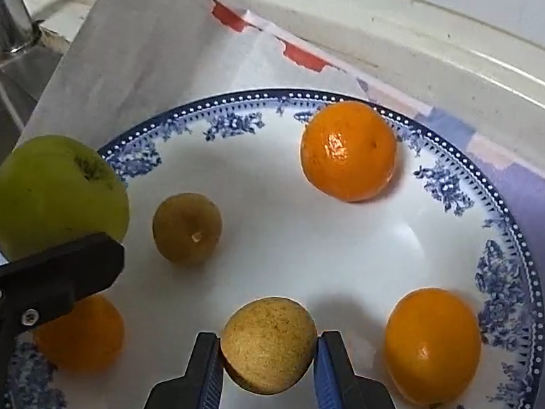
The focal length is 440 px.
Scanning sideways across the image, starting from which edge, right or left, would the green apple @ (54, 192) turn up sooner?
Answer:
left
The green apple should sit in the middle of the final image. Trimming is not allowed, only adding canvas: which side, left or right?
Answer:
left
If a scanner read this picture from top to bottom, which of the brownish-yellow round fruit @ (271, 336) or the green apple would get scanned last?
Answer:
the brownish-yellow round fruit
